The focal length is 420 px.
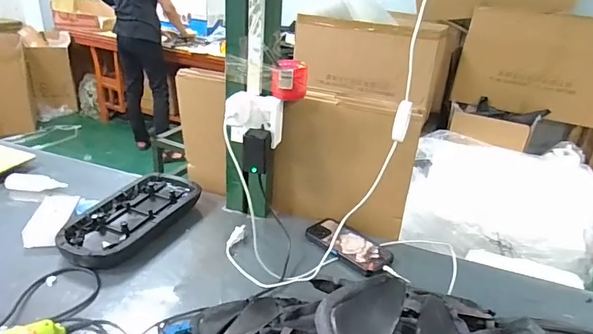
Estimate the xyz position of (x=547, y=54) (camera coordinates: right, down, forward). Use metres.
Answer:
(1.438, -0.643, 2.398)

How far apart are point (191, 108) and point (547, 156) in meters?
2.334

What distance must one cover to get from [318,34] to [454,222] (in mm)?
1262

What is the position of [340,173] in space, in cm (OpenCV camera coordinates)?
(8.9, 1.3, 85.0)

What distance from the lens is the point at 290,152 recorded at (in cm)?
85.5

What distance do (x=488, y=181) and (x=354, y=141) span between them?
1.769 meters

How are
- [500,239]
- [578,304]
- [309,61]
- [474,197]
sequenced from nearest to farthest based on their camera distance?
[578,304] < [500,239] < [474,197] < [309,61]

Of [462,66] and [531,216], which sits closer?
[531,216]

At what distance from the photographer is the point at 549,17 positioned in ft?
7.605

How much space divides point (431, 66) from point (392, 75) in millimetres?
211

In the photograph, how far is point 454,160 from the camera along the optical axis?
2.327 metres

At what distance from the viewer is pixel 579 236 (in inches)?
79.44

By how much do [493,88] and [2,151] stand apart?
2.506m

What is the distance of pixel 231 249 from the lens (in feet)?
2.603

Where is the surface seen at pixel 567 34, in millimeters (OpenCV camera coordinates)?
(1500, -729, 2314)

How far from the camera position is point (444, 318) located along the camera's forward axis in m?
0.441

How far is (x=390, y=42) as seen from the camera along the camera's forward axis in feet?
7.507

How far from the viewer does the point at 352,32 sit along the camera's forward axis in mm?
2345

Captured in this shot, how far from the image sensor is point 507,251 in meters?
1.929

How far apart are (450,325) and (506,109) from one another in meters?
2.454

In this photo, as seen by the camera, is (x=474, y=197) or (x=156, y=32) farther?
(x=156, y=32)

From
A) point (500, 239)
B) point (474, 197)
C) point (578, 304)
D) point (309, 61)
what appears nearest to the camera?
point (578, 304)

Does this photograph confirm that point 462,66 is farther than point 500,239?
Yes
